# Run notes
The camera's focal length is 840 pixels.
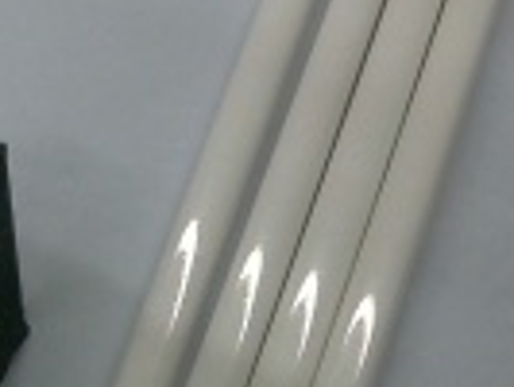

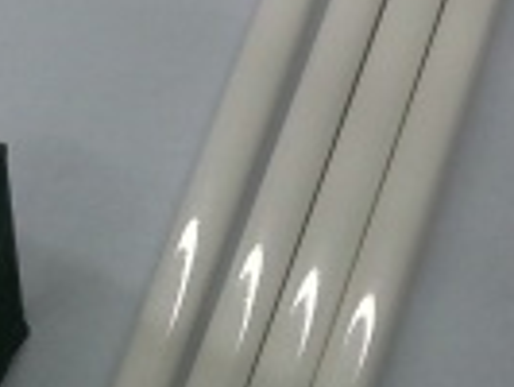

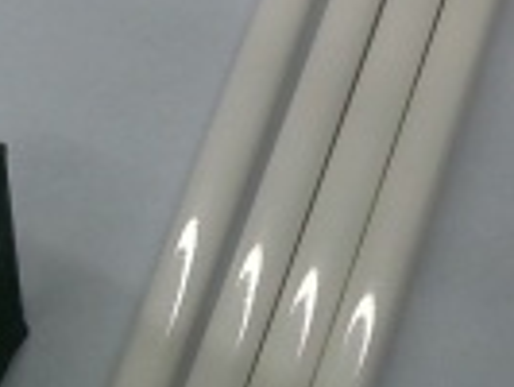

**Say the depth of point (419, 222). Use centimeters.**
10.1 centimetres

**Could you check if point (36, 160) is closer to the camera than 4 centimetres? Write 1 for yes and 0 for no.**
0

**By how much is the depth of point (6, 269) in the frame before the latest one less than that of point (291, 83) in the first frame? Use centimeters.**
2.4 centimetres

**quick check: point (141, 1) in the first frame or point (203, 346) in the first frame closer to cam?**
point (203, 346) in the first frame

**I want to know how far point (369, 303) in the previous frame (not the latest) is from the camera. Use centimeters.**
9.7 centimetres

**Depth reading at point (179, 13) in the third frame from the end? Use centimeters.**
12.1 centimetres

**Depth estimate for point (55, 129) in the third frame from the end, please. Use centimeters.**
11.4 centimetres

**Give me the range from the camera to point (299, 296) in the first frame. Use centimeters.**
9.8 centimetres

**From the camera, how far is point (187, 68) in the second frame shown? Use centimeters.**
11.7 centimetres

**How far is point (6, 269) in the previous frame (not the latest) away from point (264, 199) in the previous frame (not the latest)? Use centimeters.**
3.1 centimetres

